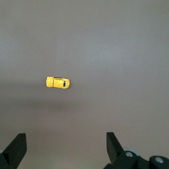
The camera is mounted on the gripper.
**Question:** how far away is the yellow beetle car @ (58, 83) from the camera in this shot
[1] 561 mm
[2] 119 mm
[3] 54 mm
[4] 258 mm
**Answer:** 1

**Question:** Quick one: depth of the spot at pixel (132, 77)?
[1] 1279 mm
[2] 292 mm
[3] 611 mm
**Answer:** 3

**Question:** Calculate the distance from the spot at pixel (160, 11) to the yellow beetle car @ (58, 83).
[1] 265 mm
[2] 70 mm
[3] 513 mm
[4] 136 mm
**Answer:** 3

**Question:** Tell me if the spot at pixel (50, 65) is nearer to the camera than 320 mm.
[1] Yes
[2] No
**Answer:** 2

**Question:** Can you tell how far the spot at pixel (116, 110) is from the camera?
[1] 631 mm
[2] 386 mm
**Answer:** 1

**Question:** Q: distance between the spot at pixel (100, 12) and the spot at pixel (31, 151)?
[1] 469 mm
[2] 205 mm
[3] 709 mm
[4] 311 mm
**Answer:** 3

**Question:** How far apart, point to point, are the spot at pixel (50, 65) and the spot at pixel (80, 54)?
[1] 638 mm
[2] 299 mm
[3] 141 mm
**Answer:** 3

